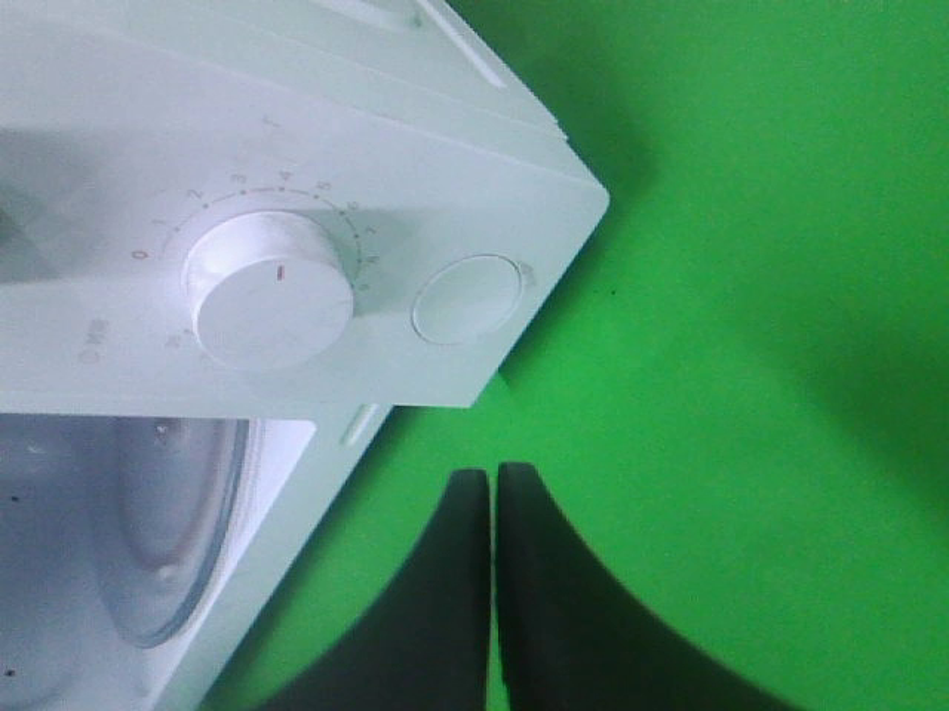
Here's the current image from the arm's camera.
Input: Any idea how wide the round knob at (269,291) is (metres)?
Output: About 0.03 metres across.
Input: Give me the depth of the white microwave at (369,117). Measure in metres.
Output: It's about 0.16 metres away.
